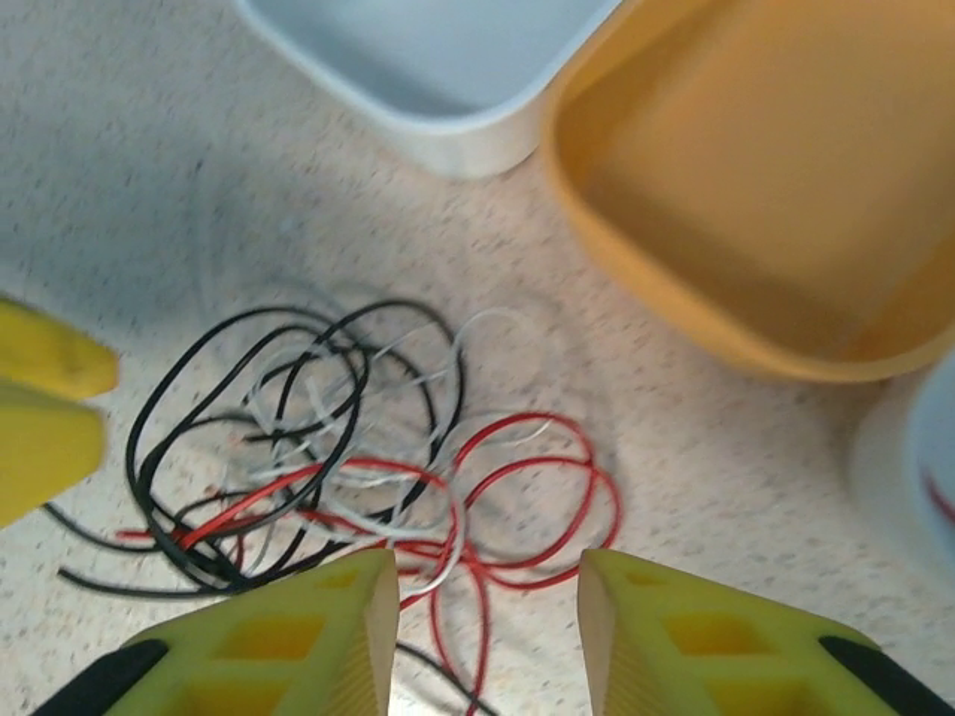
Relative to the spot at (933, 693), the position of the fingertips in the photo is higher.
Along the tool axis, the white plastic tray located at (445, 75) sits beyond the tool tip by 26.5 cm.
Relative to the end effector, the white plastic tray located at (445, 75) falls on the left.
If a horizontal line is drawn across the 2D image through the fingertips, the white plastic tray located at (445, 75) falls above it.
